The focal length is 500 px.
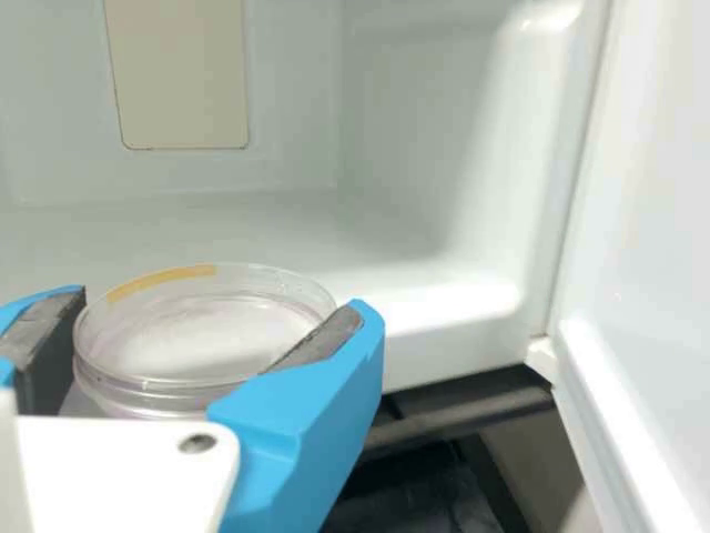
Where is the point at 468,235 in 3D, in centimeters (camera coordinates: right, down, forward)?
(6.6, -1.7, 28.9)

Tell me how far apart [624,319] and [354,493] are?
13.5 centimetres

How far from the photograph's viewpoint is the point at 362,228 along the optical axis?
0.353 metres

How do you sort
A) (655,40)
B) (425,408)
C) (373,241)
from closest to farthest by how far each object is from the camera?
(655,40)
(425,408)
(373,241)

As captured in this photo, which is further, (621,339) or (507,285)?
(507,285)

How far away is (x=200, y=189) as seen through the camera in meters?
0.403

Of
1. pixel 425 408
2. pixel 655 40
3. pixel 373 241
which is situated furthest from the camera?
pixel 373 241

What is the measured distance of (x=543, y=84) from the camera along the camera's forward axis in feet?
0.742

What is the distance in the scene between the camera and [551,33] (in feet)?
0.715

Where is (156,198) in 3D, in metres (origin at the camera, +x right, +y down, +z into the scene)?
(-0.155, -0.053, 0.392)

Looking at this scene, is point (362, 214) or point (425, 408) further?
point (362, 214)

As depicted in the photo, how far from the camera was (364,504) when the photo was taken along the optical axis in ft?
0.718

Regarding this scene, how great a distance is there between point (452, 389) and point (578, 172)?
0.392 ft

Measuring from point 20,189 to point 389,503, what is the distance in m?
0.323

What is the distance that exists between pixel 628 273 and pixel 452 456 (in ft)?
0.383

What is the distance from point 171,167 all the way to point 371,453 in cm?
27.4

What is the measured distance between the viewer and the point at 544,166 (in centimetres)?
23.2

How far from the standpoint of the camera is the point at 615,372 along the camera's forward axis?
0.636 ft

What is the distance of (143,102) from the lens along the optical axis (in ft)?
1.190

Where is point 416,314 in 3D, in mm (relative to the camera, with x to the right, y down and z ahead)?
(29, 23, 238)

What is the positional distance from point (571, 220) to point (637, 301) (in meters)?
0.052

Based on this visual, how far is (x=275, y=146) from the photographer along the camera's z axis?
1.358 feet

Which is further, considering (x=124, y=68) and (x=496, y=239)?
(x=124, y=68)
